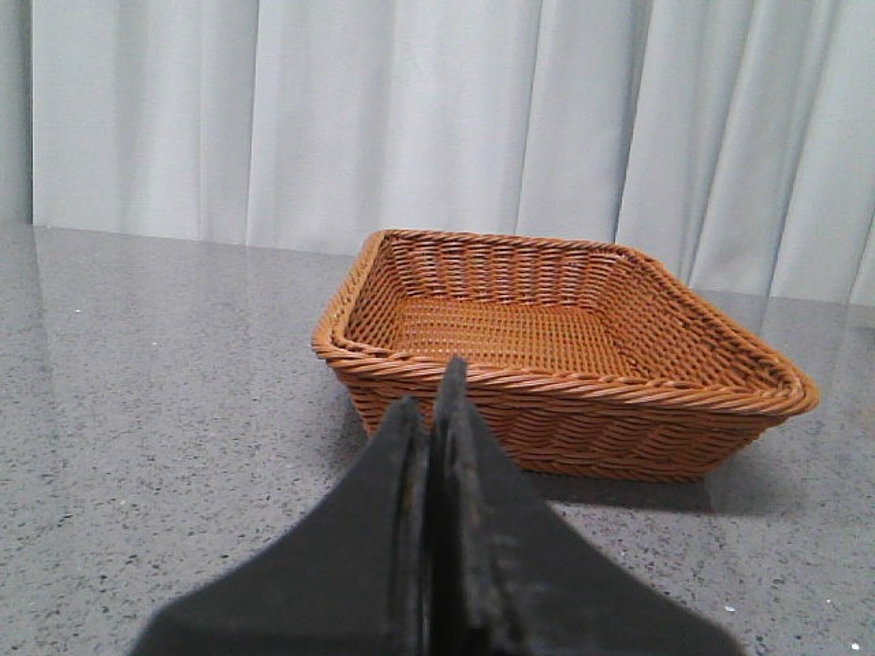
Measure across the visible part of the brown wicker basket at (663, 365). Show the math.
Real size: about 23.7 cm
Edges: (313, 337), (804, 375)
Apparent size = sqrt((804 - 313)^2 + (375 - 337)^2) = 492 px
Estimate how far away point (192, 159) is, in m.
0.776
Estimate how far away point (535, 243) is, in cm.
61.2
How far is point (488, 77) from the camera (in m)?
0.732
